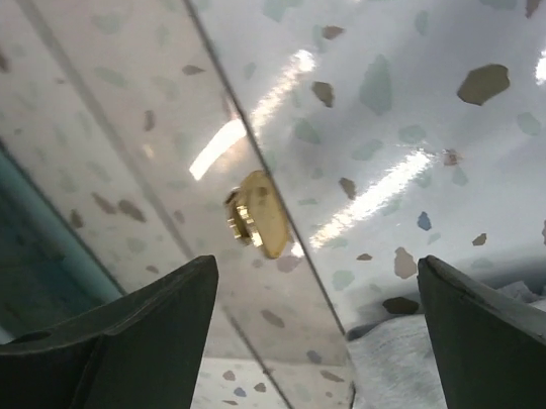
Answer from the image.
In the left-right direction, how far is the grey cloth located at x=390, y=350 from the fingers? I need it in millimeters.
The left-right offset of the grey cloth with respect to the end effector is 41 millimetres to the right.
What's the range from the camera to the grey cloth? I need it in millimeters.
The z-distance from the camera to the grey cloth is 223 millimetres.
